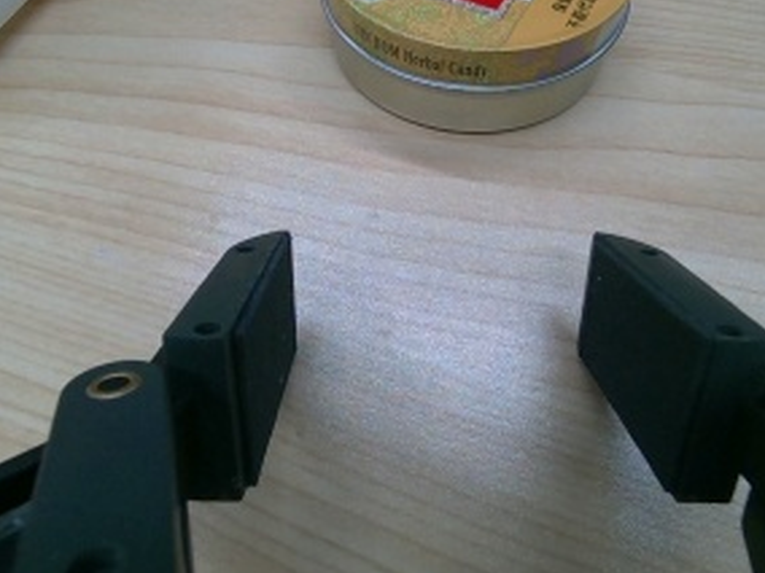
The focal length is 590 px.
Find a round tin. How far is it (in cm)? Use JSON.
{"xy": [478, 20], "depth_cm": 11.7}
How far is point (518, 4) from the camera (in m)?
0.12
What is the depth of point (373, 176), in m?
0.13
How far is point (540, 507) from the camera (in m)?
0.10
